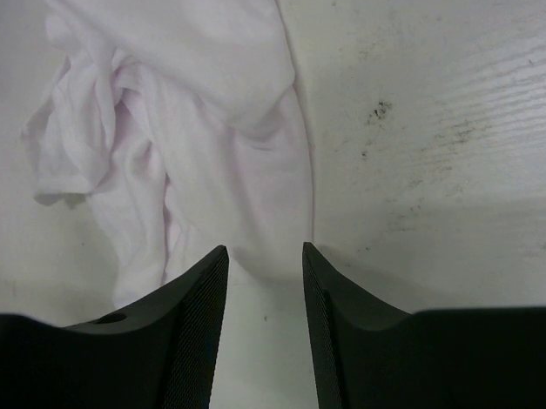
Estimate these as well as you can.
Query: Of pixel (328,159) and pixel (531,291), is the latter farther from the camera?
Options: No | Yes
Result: No
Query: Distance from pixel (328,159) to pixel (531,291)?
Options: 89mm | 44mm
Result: 89mm
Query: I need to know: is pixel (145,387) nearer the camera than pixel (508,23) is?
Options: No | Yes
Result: Yes
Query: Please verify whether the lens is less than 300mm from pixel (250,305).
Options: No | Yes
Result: Yes
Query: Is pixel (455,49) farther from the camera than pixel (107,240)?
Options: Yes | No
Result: No
